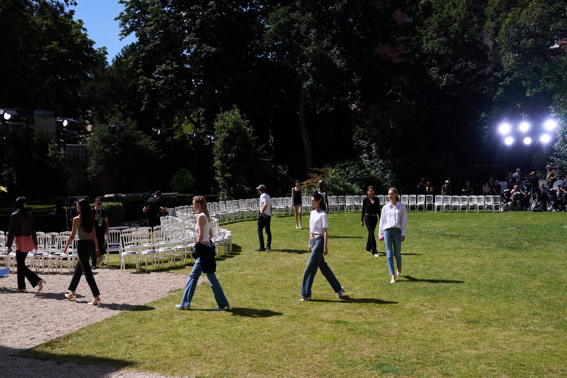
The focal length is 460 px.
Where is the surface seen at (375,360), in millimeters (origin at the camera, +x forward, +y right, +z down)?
(5352, 1077, 1993)

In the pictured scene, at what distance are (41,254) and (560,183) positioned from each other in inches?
945

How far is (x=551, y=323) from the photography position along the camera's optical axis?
6.54 m

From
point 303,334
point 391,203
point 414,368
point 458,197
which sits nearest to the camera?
point 414,368

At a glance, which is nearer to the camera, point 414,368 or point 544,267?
point 414,368

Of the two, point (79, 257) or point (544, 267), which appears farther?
point (544, 267)

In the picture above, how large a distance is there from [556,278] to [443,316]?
3876mm

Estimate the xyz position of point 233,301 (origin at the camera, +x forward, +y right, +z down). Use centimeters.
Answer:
(808, -87, 197)

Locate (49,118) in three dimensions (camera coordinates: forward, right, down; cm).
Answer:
(3353, -1706, -511)

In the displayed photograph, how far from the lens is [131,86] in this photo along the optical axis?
123 feet

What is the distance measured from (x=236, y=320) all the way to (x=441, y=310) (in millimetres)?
3200

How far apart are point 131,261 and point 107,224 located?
5.84ft

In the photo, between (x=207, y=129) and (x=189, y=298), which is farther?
(x=207, y=129)

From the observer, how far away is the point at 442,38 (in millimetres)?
30594

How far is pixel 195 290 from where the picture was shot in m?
8.95

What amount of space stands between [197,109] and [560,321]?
2997 centimetres

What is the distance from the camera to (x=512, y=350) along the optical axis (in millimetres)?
5570

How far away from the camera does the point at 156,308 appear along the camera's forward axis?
7.70 meters

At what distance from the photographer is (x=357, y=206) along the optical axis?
25438 millimetres

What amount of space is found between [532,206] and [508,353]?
64.6 ft

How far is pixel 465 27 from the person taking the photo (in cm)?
2973

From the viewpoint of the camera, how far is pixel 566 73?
2383 centimetres

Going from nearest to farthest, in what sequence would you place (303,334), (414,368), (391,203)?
(414,368), (303,334), (391,203)
